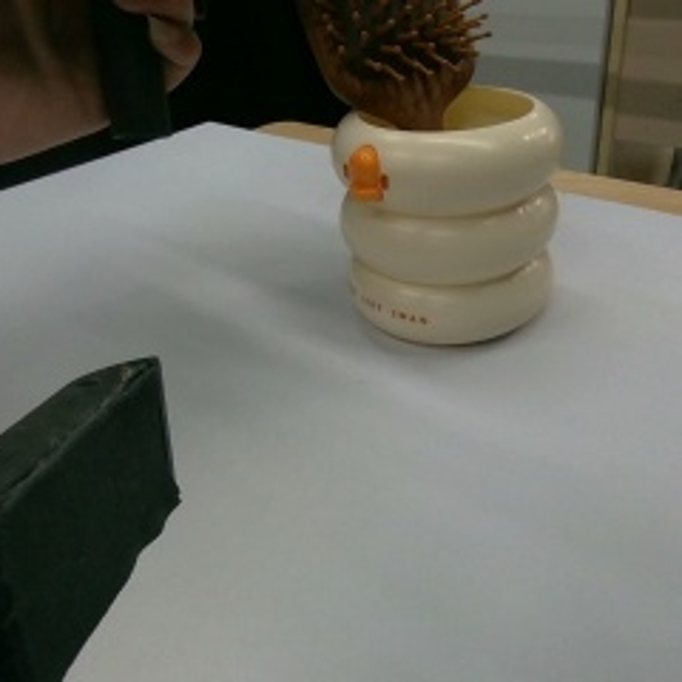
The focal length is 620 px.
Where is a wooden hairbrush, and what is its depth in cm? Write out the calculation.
Pixel: (396, 52)
Endpoints: (316, 65), (475, 65)
Apparent span = 475 - 316 = 159 px
True span ~ 7.1 cm
Distance from the camera = focal length * true span / apparent span = 620 * 7.1 / 159 = 27.7 cm
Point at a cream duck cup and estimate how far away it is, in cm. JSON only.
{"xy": [450, 214], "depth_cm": 25.2}
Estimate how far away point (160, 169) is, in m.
0.54
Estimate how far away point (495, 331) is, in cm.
28.7
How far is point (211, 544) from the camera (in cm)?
20.8
